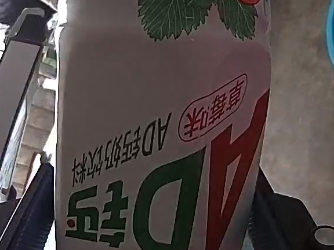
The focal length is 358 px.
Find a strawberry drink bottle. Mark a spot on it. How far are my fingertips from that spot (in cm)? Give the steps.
Where the fingertips would meet: pixel (153, 174), depth ≈ 12.9 cm
Strawberry drink bottle: pixel (165, 106), depth ≈ 8.0 cm
Ahead = object depth − fingertip depth = 8.0 − 12.9 = -4.9 cm
Right of the fingertips ≈ 0.2 cm
Down from the fingertips ≈ -3.0 cm
Total distance = √(ahead² + right² + down²) = √((-4.9)² + 0.2² + (-3.0)²) = 5.7 cm
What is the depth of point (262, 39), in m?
0.087
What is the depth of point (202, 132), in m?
0.081
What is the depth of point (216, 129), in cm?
8.2
